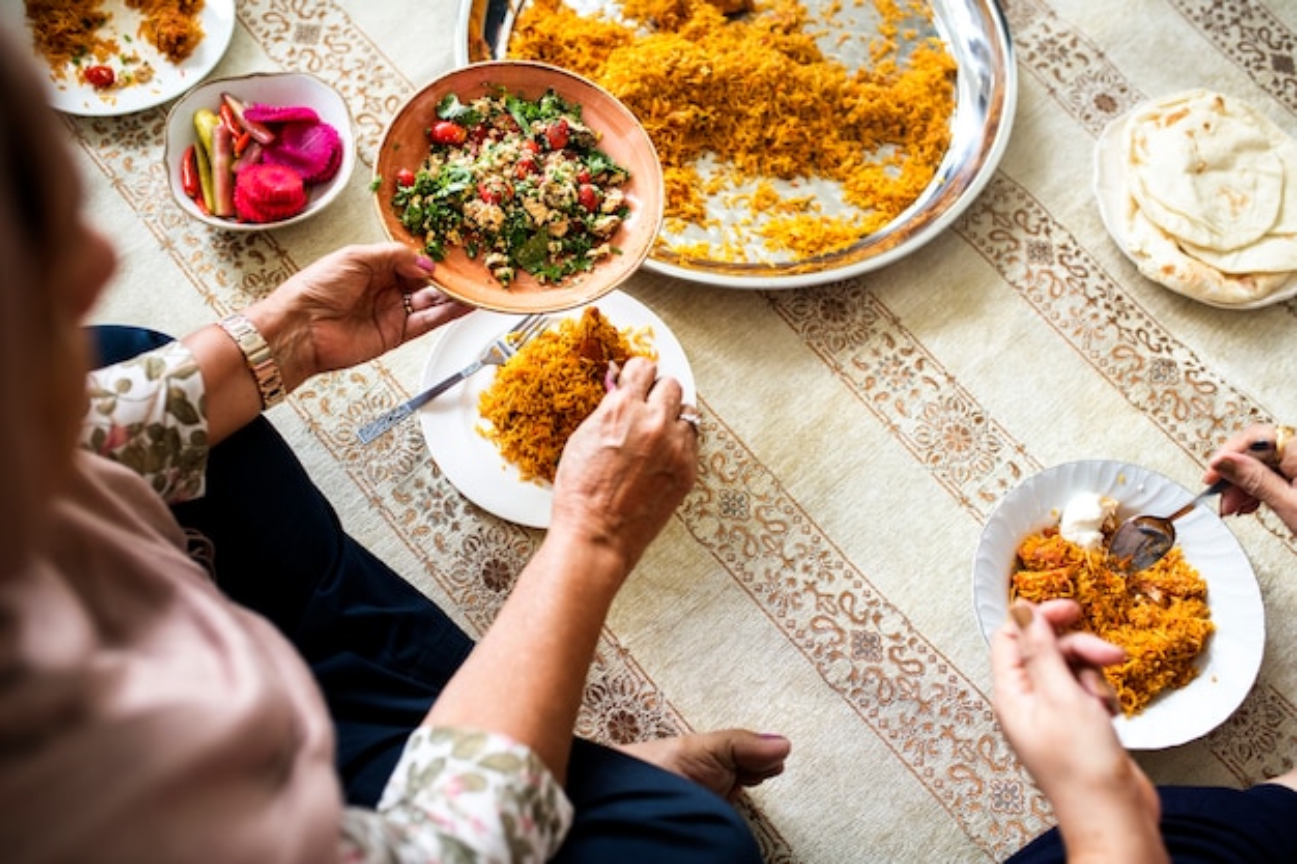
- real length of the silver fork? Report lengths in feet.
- 0.6 ft.
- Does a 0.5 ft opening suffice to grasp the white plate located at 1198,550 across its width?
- No.
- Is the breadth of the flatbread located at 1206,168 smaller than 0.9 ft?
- Yes.
